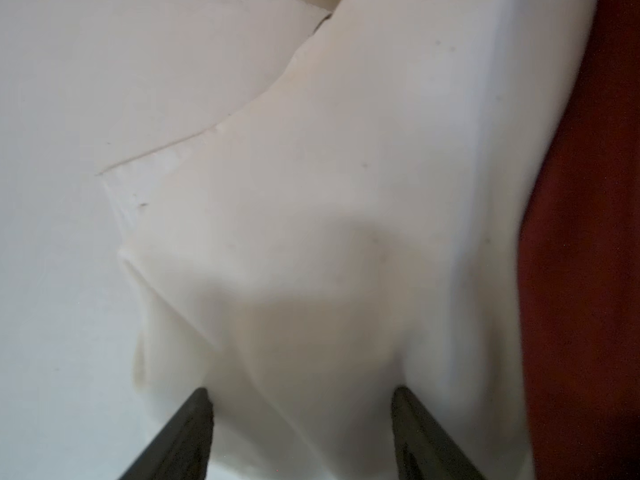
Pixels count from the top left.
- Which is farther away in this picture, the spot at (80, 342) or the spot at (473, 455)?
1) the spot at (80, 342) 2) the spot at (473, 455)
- 1
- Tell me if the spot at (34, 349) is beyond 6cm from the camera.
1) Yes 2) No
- 1
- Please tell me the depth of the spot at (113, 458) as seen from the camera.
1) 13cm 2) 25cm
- 1
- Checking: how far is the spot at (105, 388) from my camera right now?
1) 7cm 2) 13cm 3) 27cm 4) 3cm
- 2
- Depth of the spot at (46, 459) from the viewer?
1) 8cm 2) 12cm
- 2
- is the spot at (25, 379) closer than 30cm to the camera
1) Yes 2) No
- 1
